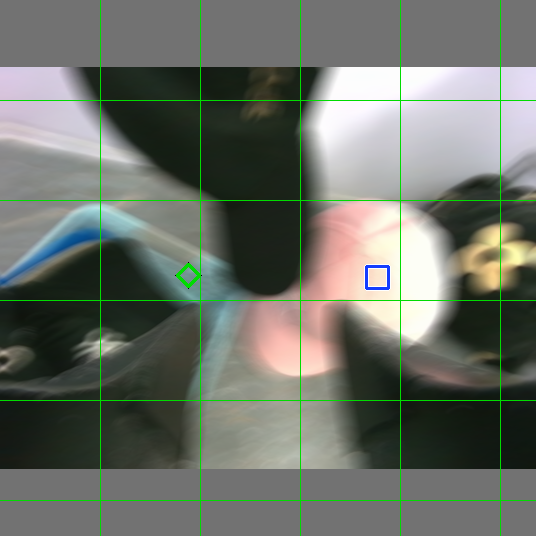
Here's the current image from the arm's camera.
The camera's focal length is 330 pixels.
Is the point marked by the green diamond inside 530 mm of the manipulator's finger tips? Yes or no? yes
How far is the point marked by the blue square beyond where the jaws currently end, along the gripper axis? roughly 105 mm
